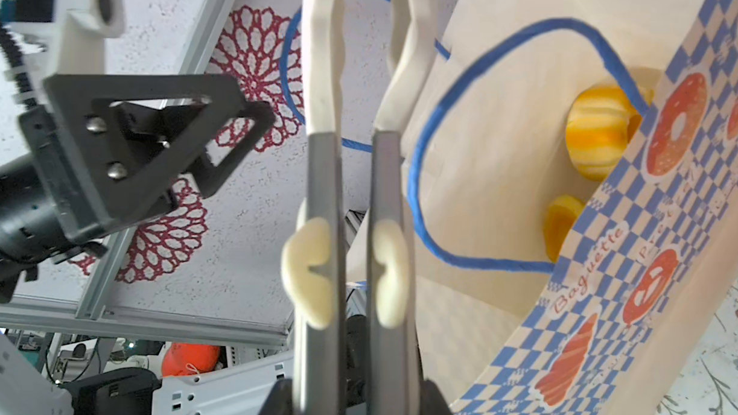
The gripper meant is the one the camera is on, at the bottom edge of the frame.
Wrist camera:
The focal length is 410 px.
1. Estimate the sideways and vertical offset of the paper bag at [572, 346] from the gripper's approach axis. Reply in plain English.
The in-plane displacement from the gripper axis to the paper bag at [572, 346] amounts to 11.9 cm right and 9.1 cm down.
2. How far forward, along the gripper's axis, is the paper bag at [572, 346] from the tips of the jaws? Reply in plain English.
The forward distance from the fingertips along the gripper's pointing direction to the paper bag is 9.4 cm.
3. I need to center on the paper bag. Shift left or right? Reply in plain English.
Compared with the jaws, the paper bag is off to the right.
